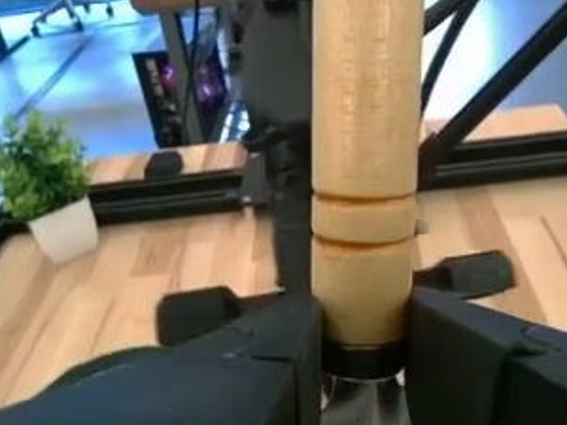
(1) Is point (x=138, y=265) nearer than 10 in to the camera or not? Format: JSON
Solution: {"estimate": false}
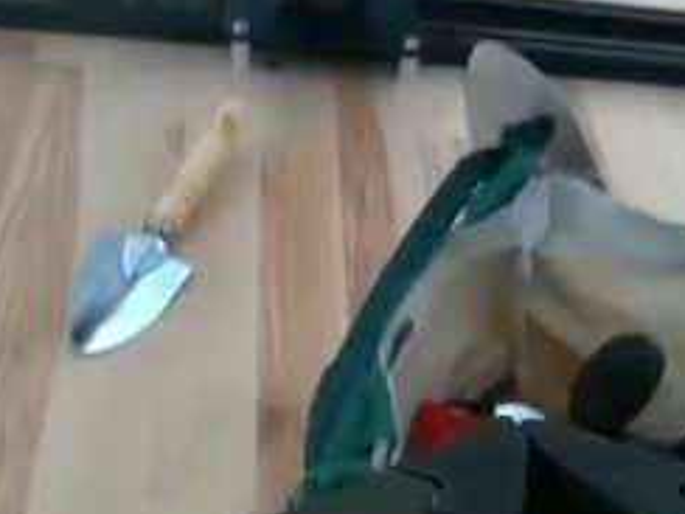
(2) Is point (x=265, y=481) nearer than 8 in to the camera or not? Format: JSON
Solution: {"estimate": false}
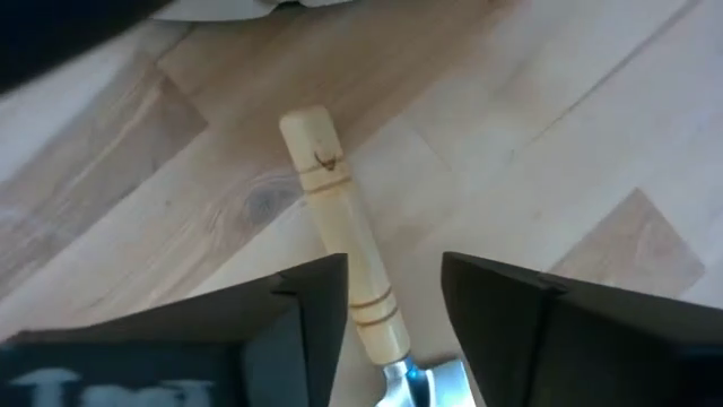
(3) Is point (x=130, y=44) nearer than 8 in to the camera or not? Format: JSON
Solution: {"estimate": true}
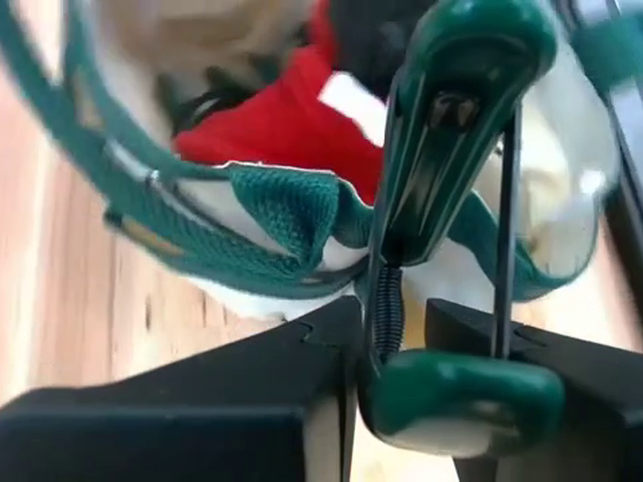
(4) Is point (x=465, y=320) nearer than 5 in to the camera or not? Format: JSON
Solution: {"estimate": true}
